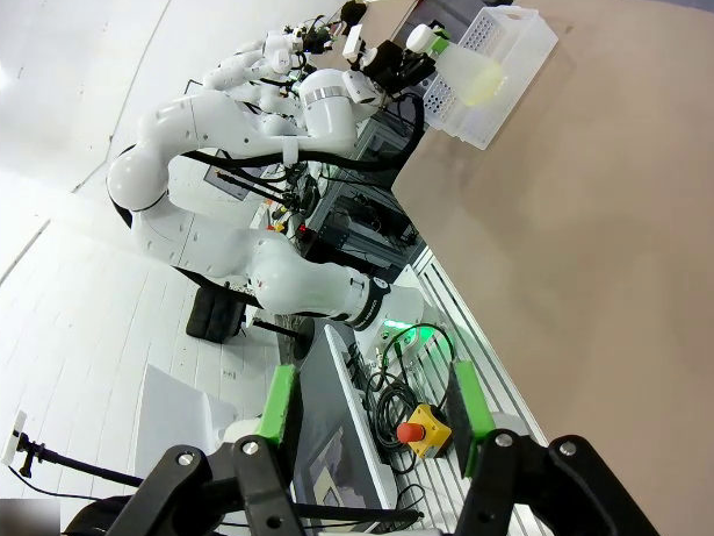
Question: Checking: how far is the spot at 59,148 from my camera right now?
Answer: 344.1 centimeters.

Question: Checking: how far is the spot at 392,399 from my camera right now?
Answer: 87.8 centimeters.

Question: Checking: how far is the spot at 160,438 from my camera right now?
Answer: 106.9 centimeters.

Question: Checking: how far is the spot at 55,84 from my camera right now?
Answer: 314.1 centimeters.

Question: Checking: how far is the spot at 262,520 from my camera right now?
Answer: 7.6 centimeters.

